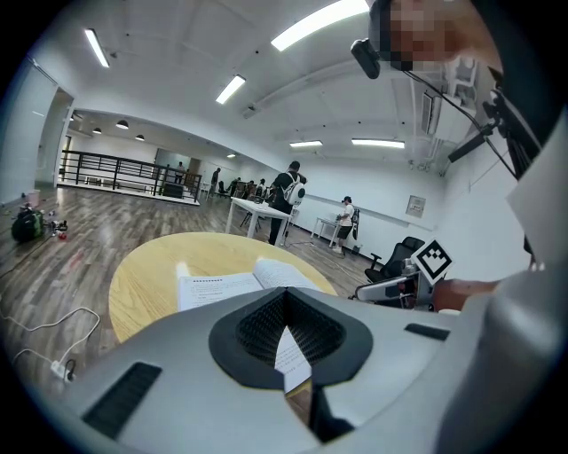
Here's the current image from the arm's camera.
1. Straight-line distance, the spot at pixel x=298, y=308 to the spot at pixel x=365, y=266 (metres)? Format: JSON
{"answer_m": 3.79}
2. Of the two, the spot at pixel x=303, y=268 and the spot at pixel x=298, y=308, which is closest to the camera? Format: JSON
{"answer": "spot at pixel x=298, y=308"}
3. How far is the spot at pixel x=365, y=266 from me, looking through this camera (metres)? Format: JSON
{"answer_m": 3.09}
